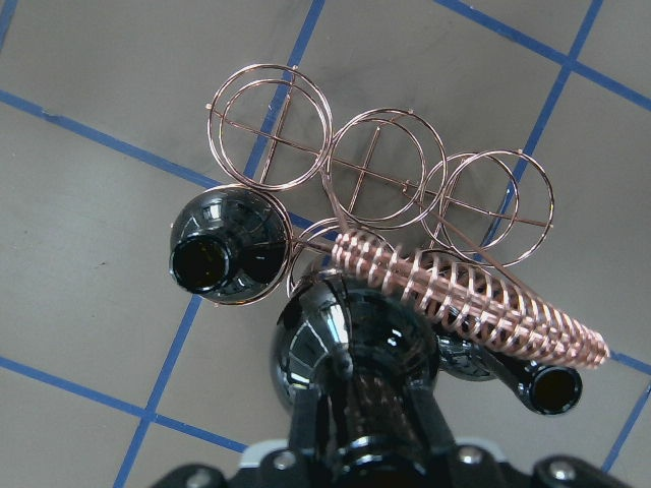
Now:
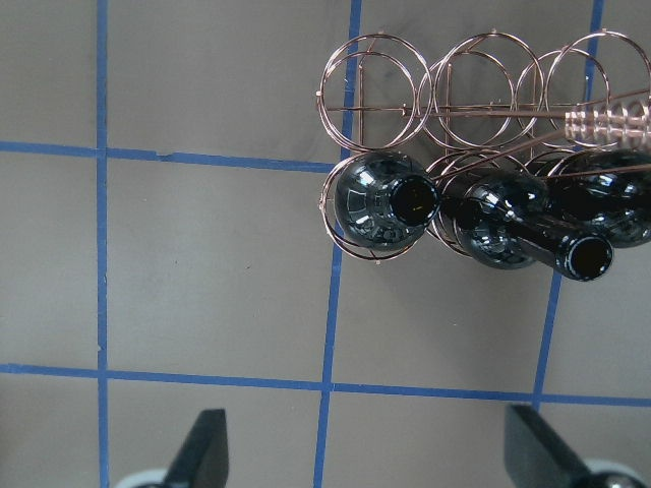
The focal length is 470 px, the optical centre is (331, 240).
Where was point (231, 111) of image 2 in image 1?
[138, 94]
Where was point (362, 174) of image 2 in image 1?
[210, 210]
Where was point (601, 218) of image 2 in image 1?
[448, 339]
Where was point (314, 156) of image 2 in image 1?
[212, 171]
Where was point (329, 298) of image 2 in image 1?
[180, 323]
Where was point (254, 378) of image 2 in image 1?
[72, 382]
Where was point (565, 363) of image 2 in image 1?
hidden
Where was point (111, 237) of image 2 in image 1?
out of view
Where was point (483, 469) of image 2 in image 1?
out of view
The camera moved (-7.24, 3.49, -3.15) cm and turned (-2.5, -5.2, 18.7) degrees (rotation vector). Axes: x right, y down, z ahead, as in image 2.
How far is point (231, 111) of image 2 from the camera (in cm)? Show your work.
Same point in image 1: (138, 94)
Lens distortion: small
Without the rotation = (138, 94) rotated by (2.5, 5.2, -18.7) degrees = (145, 139)
Disparity in x = 145 - 231 = -86 px
Pixels from centre = 145 - 331 = -186 px
Depth = (focal length × move right - pixels from centre × move ahead) / disparity = (470 × (-7.24) - (-186) × (-3.15)) / (-86) = (-3402.8 - 585.9) / (-86) = -3988.7 / (-86) = 46.4 cm
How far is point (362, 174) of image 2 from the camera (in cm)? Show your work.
Same point in image 1: (210, 210)
Lens distortion: small
Without the rotation = (210, 210) rotated by (2.5, 5.2, -18.7) degrees = (247, 223)
Disparity in x = 247 - 362 = -115 px
Pixels from centre = 247 - 331 = -84 px
Depth = (focal length × move right - pixels from centre × move ahead) / disparity = (470 × (-7.24) - (-84) × (-3.15)) / (-115) = (-3402.8 - 264.6) / (-115) = -3667.4 / (-115) = 31.9 cm
